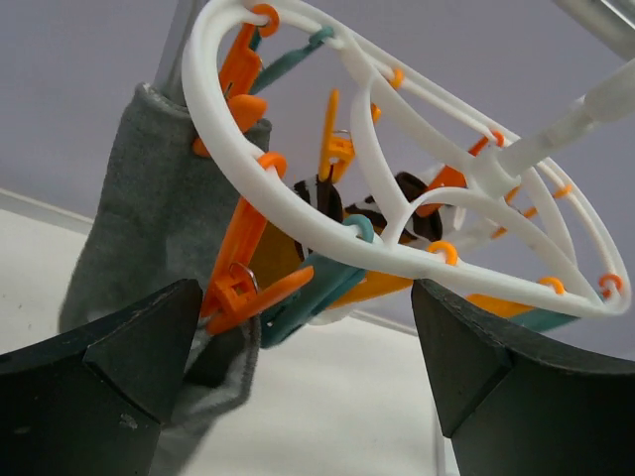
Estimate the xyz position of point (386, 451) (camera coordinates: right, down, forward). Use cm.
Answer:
(9.6, 30.1, 55.8)

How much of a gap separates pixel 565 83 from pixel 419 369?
48.8 centimetres

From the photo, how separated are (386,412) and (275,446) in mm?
195

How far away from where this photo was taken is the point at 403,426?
597 mm

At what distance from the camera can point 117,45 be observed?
1.207 feet

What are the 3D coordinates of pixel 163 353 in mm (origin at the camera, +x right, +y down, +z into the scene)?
(-48, 33, 117)

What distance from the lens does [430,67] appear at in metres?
0.38

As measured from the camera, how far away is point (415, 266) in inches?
5.83

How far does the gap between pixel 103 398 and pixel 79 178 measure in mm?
495

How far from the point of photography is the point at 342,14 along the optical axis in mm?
343

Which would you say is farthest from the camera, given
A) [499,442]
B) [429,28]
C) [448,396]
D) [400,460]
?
[400,460]

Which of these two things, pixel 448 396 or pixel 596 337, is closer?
pixel 448 396

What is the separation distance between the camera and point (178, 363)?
12.8cm

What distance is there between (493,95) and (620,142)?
164 mm

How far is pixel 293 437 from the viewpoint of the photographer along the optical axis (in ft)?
1.65

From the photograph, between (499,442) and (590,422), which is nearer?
(590,422)

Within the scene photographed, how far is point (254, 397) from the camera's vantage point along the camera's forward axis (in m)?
0.51
